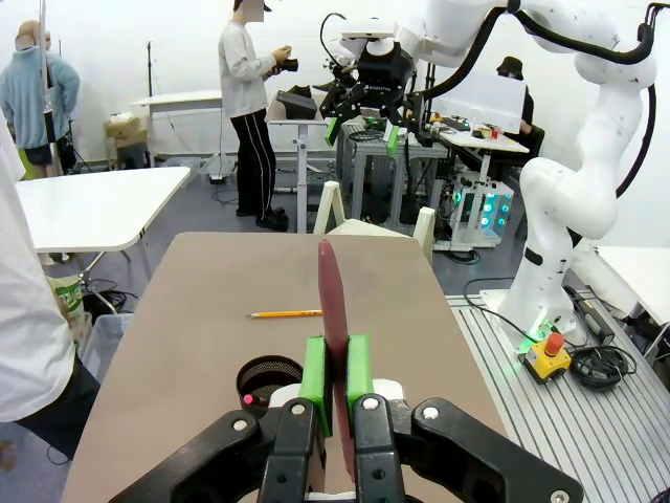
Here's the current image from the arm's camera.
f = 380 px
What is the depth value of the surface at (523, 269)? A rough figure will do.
80 centimeters

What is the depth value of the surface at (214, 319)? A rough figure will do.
64 centimeters

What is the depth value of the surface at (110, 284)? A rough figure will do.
216 centimeters

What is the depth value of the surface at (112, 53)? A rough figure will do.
316 centimeters

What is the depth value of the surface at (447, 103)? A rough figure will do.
261 centimeters

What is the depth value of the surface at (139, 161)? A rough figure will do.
354 centimeters

